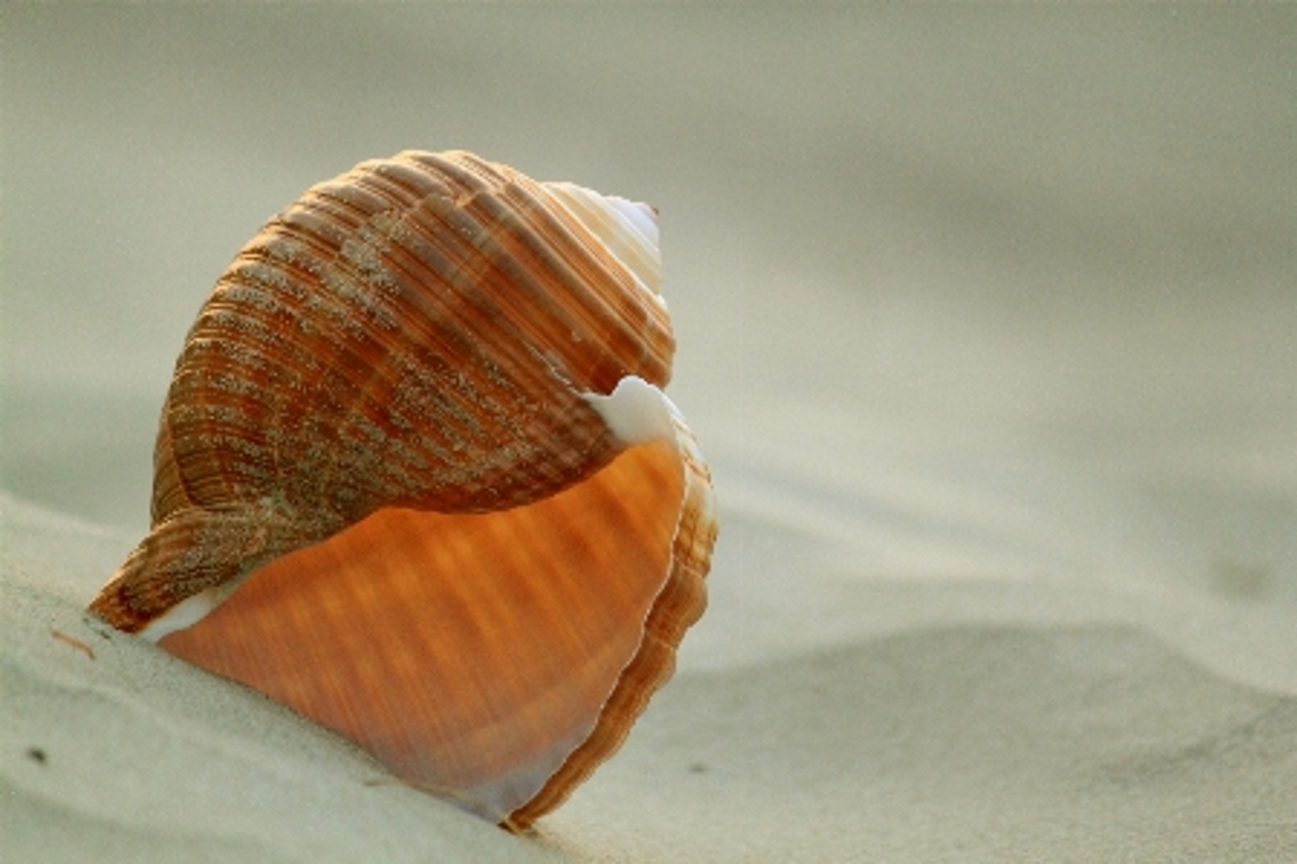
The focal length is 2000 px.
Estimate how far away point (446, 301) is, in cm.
22.2
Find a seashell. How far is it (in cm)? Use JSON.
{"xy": [431, 478], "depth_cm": 22.7}
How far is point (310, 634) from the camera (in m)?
0.242
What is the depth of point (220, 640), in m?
0.234
